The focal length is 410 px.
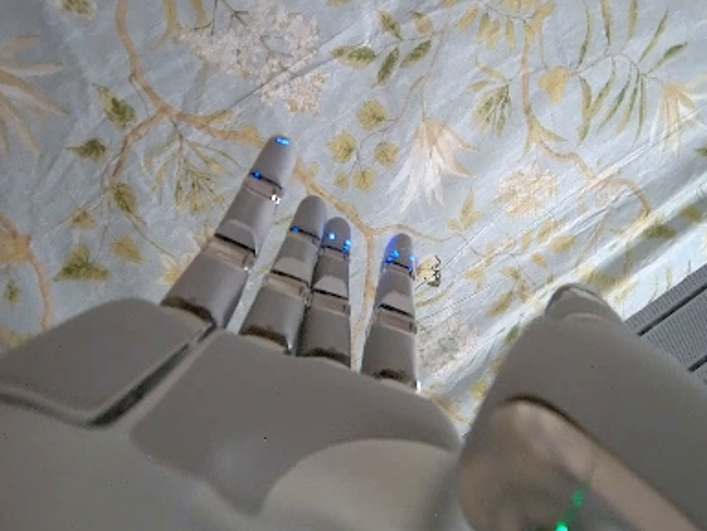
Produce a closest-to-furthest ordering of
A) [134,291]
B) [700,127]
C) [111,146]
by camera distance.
[111,146] < [134,291] < [700,127]

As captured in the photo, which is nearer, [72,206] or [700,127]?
[72,206]

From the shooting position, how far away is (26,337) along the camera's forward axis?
1.620ft

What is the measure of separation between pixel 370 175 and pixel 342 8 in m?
0.169

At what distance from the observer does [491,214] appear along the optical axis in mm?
556

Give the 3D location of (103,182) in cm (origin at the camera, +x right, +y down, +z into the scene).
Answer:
(-27.1, -8.3, 45.0)

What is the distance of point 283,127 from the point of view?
0.465 meters

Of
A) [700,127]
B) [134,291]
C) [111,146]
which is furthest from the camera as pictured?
[700,127]

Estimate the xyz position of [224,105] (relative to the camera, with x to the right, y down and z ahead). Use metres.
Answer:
(-0.139, -0.160, 0.447)

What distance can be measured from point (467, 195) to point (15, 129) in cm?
50.7

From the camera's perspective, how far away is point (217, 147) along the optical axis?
0.460 meters

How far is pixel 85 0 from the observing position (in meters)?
0.393

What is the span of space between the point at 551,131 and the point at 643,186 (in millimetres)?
181

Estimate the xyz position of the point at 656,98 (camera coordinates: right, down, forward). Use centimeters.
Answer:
(41.4, -21.1, 54.6)

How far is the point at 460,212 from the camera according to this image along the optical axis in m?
0.546

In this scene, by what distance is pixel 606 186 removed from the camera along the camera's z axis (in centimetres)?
57.6

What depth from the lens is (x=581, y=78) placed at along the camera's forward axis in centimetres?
51.5

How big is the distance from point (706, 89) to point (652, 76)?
9.5cm

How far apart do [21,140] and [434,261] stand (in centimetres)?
48.4

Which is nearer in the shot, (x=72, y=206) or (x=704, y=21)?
(x=72, y=206)

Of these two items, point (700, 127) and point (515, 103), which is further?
point (700, 127)

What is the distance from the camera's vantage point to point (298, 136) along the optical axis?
47.2cm

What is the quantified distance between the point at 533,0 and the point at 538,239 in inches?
11.11
